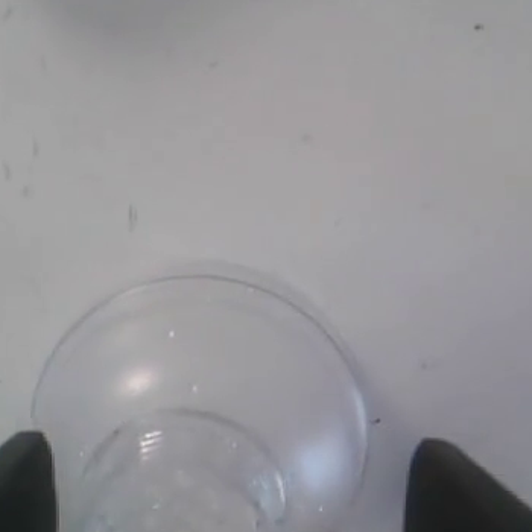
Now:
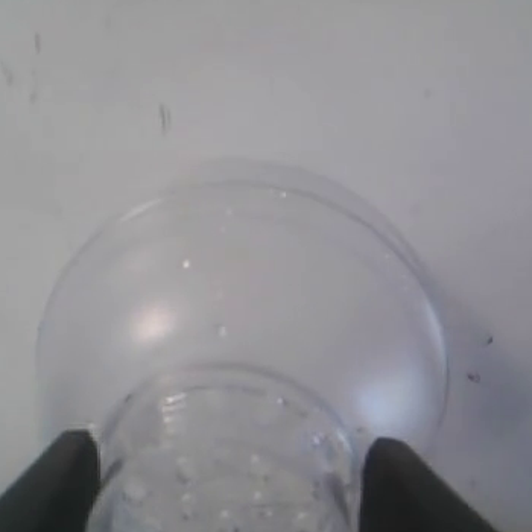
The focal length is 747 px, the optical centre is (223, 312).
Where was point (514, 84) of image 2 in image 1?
[408, 223]
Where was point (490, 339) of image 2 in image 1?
[377, 420]
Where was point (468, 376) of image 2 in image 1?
[365, 452]
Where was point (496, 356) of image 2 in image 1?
[387, 437]
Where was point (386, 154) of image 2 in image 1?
[309, 265]
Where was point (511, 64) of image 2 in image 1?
[406, 208]
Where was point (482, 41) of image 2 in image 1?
[385, 188]
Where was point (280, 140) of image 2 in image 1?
[226, 246]
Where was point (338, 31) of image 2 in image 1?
[277, 168]
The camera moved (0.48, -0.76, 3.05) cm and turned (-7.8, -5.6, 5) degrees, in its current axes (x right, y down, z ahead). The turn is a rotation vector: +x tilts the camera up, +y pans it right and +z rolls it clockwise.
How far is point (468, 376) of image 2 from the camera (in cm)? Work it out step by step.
Match in image 1: (365, 452)
Lens distortion: small
Without the rotation = (365, 452) rotated by (7.8, 5.6, -5) degrees = (447, 335)
Disparity in y = 335 - 376 = -41 px
Pixels from centre = 335 - 312 = 23 px
Depth = (focal length * move down - pixels from centre * move ahead) / disparity = (747 * (-0.76) - 23 * 3.05) / (-41) = (-567.72 - 70.15) / (-41) = -637.87 / (-41) = 15.6 cm
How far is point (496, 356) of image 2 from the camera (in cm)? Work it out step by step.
Match in image 1: (387, 437)
Lens distortion: small
Without the rotation = (387, 437) rotated by (7.8, 5.6, -5) degrees = (469, 318)
Disparity in y = 318 - 356 = -38 px
Pixels from centre = 318 - 312 = 6 px
Depth = (focal length * move down - pixels from centre * move ahead) / disparity = (747 * (-0.76) - 6 * 3.05) / (-38) = (-567.72 - 18.3) / (-38) = -586.02 / (-38) = 15.4 cm
